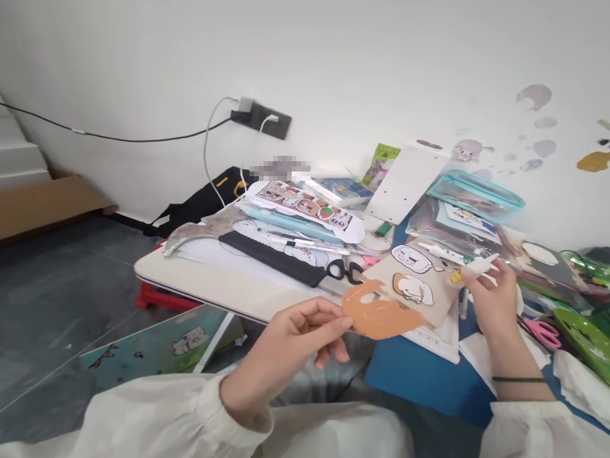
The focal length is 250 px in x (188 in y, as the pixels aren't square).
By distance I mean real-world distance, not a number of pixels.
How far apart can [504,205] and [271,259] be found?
0.571 metres

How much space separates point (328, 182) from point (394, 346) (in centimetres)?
39.1

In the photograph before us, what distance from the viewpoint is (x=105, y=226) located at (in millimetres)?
1418

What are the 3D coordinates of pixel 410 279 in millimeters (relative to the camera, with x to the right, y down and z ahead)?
(167, 106, 369)

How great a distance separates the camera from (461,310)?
14.08 inches

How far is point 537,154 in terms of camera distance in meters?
0.527

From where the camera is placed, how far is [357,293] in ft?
0.759

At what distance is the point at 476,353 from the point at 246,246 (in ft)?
1.217

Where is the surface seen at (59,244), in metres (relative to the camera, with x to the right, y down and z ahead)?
(-1.121, 0.092, 1.357)

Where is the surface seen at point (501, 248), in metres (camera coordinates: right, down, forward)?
(0.419, 0.055, 0.469)

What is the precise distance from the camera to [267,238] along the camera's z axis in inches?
16.18

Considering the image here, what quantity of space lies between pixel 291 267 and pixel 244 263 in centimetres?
6.3

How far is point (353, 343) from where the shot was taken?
45.9 centimetres

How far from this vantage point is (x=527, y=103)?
47.2cm

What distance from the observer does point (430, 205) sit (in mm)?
584

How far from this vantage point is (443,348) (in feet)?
0.968

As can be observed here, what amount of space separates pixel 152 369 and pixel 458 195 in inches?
43.87

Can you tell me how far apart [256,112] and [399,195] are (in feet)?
1.722
